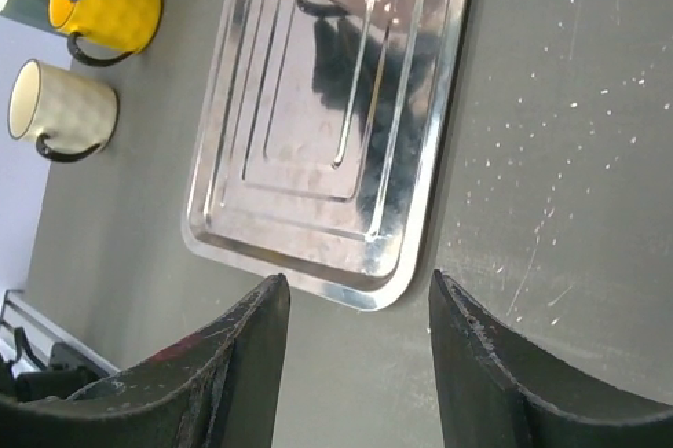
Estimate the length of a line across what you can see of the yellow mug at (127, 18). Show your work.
Actual size: about 9.9 cm
Edge pixels: (65, 33), (162, 11)
Size in the image = sqrt((162 - 65)^2 + (33 - 11)^2) = 99 px
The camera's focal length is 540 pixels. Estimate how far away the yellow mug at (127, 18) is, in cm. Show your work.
Depth = focal length * actual size / size in the image = 540 * 9.9 / 99 = 54.0 cm
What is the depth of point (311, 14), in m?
0.423
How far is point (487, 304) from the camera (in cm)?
29.5
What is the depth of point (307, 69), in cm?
41.6
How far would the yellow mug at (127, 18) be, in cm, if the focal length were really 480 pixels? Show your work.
Depth = focal length * actual size / size in the image = 480 * 9.9 / 99 = 48.0 cm
